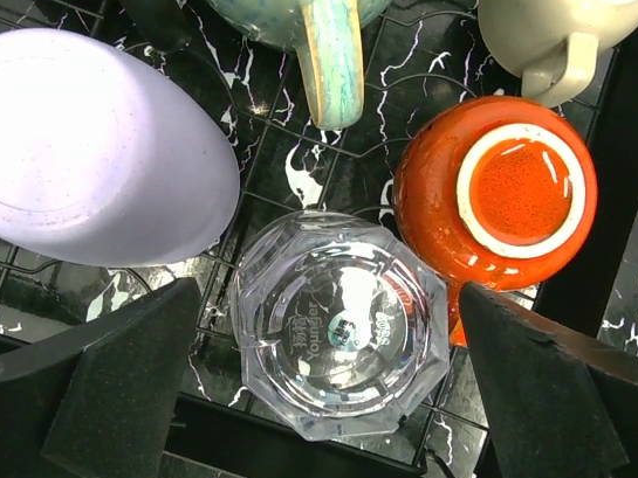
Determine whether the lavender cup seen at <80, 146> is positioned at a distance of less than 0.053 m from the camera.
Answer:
no
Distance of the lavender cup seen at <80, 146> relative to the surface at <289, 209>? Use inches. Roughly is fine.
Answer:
about 6 in
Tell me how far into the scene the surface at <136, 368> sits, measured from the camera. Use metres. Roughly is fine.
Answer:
about 0.11 m
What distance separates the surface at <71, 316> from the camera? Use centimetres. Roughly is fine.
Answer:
about 24 cm
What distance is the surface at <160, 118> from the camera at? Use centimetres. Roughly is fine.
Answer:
about 12 cm
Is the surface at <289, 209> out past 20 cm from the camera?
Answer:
yes
